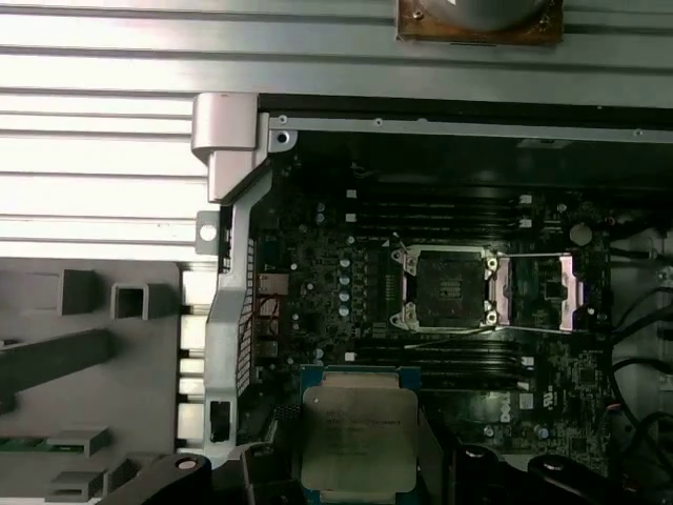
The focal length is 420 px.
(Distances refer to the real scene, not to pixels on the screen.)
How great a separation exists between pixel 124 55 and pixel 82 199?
142 mm

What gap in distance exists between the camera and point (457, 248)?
36.1 centimetres

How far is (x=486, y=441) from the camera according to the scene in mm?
355

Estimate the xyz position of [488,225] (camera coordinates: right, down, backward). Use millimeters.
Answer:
(134, -27, -362)

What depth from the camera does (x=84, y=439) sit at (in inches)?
13.53

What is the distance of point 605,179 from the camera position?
1.089 feet

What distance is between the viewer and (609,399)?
1.173 feet

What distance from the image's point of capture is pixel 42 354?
28.6 centimetres

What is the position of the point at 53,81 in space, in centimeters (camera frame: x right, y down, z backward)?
(-26.6, -16.5, -38.9)

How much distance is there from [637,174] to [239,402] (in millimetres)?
324

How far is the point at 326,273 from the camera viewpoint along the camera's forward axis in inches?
14.16

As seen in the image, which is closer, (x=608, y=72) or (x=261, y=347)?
(x=261, y=347)

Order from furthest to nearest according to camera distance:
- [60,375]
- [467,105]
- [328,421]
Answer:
[60,375] > [467,105] > [328,421]

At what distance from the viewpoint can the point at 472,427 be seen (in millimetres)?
355

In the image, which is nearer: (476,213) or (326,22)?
(476,213)

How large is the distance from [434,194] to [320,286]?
0.420 feet

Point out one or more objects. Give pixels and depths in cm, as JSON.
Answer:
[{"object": "cpu", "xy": [358, 438], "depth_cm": 15.1}, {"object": "socket", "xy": [447, 285], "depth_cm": 35.9}]

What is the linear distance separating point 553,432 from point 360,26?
40.8cm
